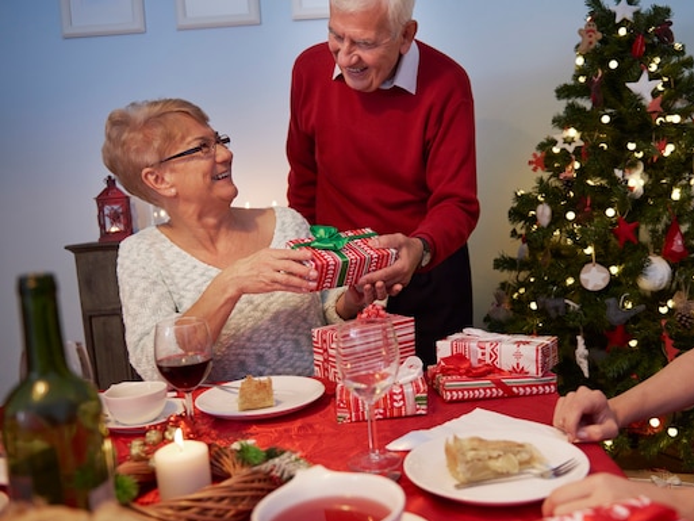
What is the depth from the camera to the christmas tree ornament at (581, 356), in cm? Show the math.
Edge pixels: (582, 335), (583, 376)
Real size across the view ≈ 18.3 cm
Size in the image = √((583 − 582)² + (376 − 335)²) = 41 px
Focal length ≈ 690 px
Depth = focal length × real size / size in the image = 690 × 18.3 / 41 = 308.0 cm
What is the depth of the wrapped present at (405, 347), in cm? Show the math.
Edge pixels: (313, 357), (415, 338)
Real size across the view ≈ 25.1 cm
Size in the image = √((415 − 313)² + (357 − 338)²) = 104 px
Depth = focal length × real size / size in the image = 690 × 25.1 / 104 = 166.5 cm
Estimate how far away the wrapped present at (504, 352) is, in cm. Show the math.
Edge pixels: (436, 345), (557, 357)
Real size across the view ≈ 27.6 cm
Size in the image = √((557 − 436)² + (357 − 345)²) = 122 px
Depth = focal length × real size / size in the image = 690 × 27.6 / 122 = 156.1 cm
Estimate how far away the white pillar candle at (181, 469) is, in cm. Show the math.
Edge pixels: (178, 428), (178, 497)
Real size across the view ≈ 10.0 cm
Size in the image = 497 − 428 = 69 px
Depth = focal length × real size / size in the image = 690 × 10.0 / 69 = 100.0 cm
